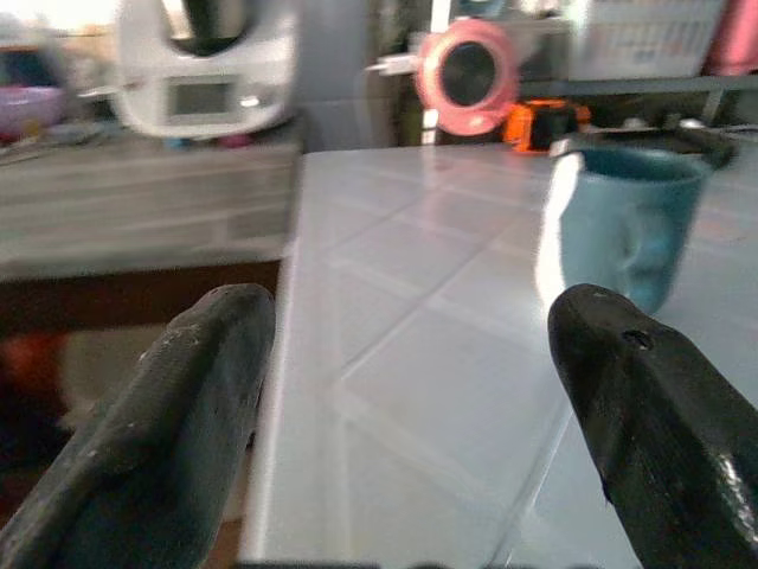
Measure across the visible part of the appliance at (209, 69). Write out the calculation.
Actual size: about 28.5 cm
Endpoints: (114, 69), (297, 69)
Size in pixels = 297 - 114 = 183 px
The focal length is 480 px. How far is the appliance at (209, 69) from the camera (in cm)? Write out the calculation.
Distance from the camera = focal length * actual size / size in pixels = 480 * 28.5 / 183 = 74.8 cm
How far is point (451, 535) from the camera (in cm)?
17.2
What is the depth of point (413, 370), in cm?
25.5
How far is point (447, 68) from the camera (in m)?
0.640
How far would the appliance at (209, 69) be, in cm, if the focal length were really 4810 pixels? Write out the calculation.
Distance from the camera = focal length * actual size / size in pixels = 4810 * 28.5 / 183 = 749.1 cm
